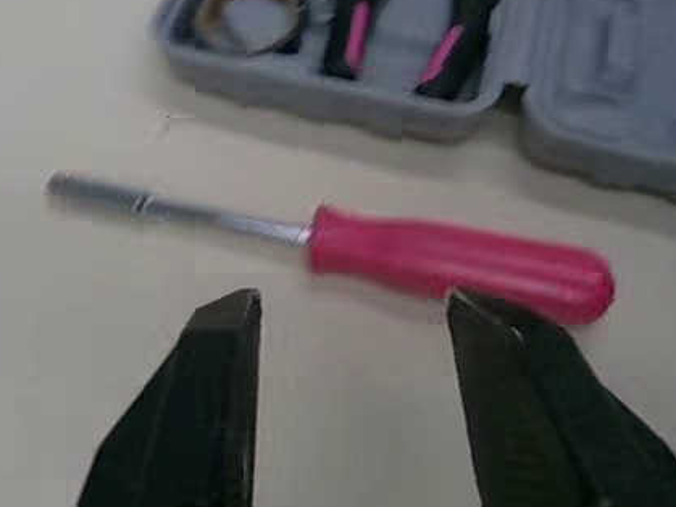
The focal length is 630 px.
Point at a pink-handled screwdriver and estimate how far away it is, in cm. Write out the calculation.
Position in the image: (421, 259)
Opposite edges: (51, 182), (614, 294)
Size in the image = √((614 - 51)² + (294 - 182)²) = 574 px
True size ≈ 17.4 cm
Depth = focal length · true size / size in the image = 630 · 17.4 / 574 = 19.1 cm
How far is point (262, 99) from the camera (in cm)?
21.7
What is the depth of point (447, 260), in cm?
17.7
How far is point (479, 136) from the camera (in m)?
0.211
